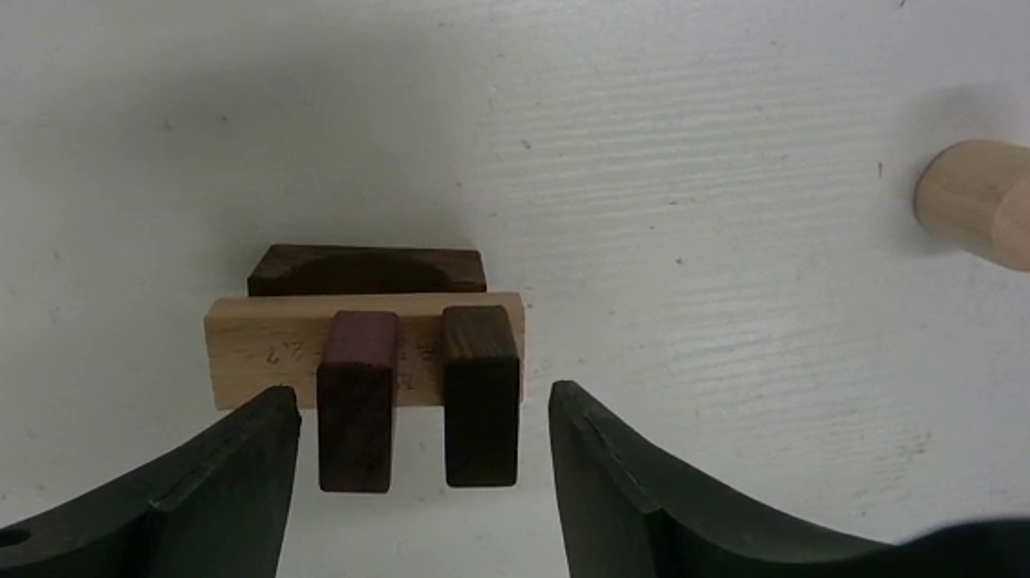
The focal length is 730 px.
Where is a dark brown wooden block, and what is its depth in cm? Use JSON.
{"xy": [483, 364], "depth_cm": 14.2}
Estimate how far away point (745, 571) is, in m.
0.051
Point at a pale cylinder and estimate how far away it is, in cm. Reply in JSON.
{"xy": [976, 189], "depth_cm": 18.3}
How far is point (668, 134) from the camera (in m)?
0.197
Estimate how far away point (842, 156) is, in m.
0.200
